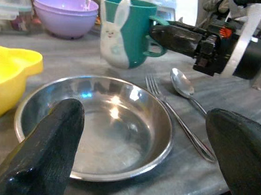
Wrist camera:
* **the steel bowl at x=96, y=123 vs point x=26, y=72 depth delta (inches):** 1.2
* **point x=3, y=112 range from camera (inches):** 7.6
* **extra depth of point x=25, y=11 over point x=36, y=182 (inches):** 13.5
